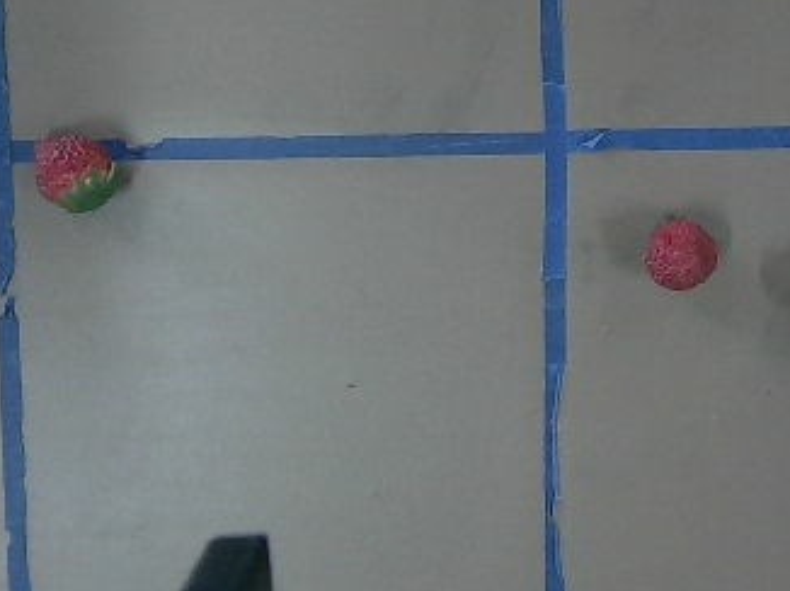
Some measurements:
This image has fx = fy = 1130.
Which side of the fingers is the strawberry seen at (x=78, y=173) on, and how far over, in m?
From here, 0.199 m left.
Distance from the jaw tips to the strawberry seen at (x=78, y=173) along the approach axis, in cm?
Looks like 30.8 cm.
